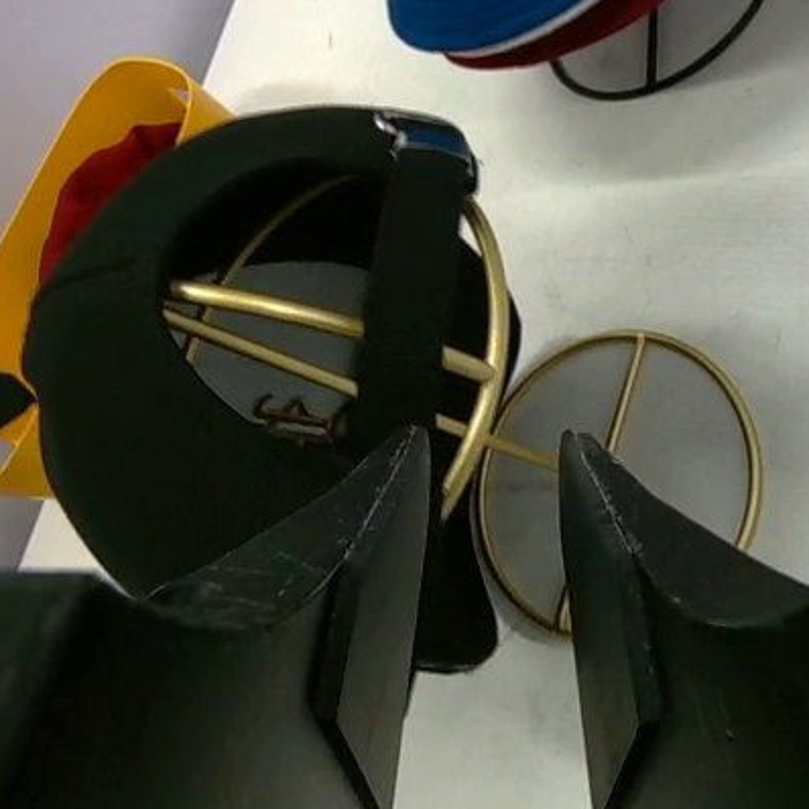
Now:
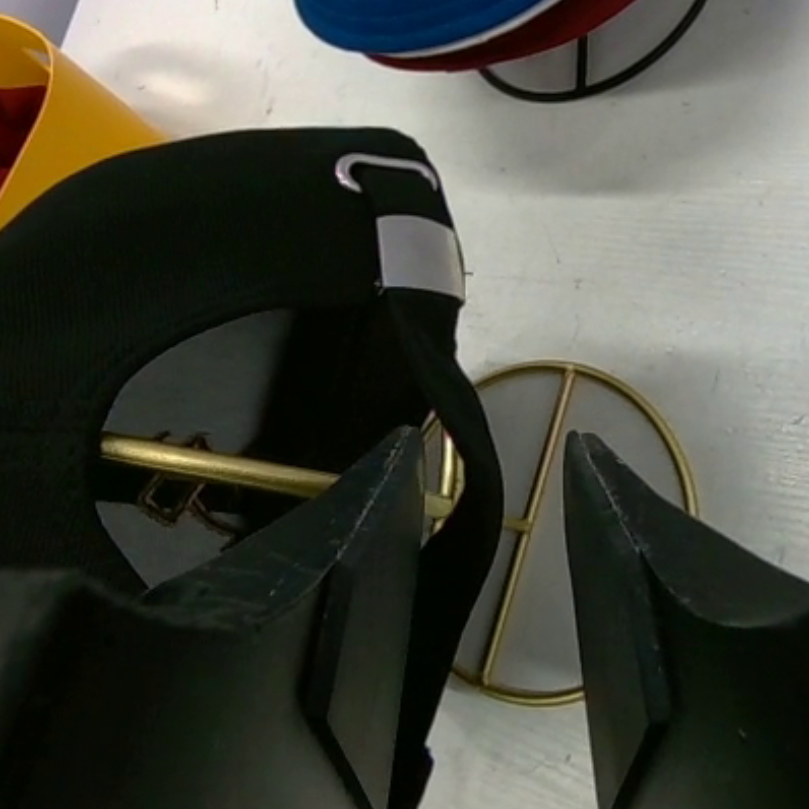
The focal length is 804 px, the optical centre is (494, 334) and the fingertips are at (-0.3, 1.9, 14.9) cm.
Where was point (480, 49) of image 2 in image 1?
[545, 42]
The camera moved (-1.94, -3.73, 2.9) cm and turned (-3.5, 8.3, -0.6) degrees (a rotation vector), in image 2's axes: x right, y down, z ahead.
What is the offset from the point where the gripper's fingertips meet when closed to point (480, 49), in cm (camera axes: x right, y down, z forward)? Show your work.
In image 1: (545, 42)
Lens distortion: small
Without the rotation = (545, 42) rotated by (3.5, -8.3, 0.6) degrees = (432, -15)
Shift in y = -15 - 49 = -64 px
Pixels from centre = -15 - 334 = -349 px
Depth = (focal length * move down - pixels from centre * move ahead) / shift = (804 * (-3.73) - (-349) * 2.9) / (-64) = (-2998.92 - (-1012.1)) / (-64) = -1986.82 / (-64) = 31.0 cm
Right of the camera = (x - centre x) * depth / focal length = (480 - 494) * 31.0 / 804 = -0.5 cm
Down from the camera = (y - centre y) * depth / focal length = (49 - 334) * 31.0 / 804 = -11.0 cm
From the fingertips = (right, down, depth) - fingertips = (-0.5, -11.0, 31.0) - (-0.3, 1.9, 14.9) = (-0.2, -12.9, 16.1) cm
Would closing now pinch that exact spot? no
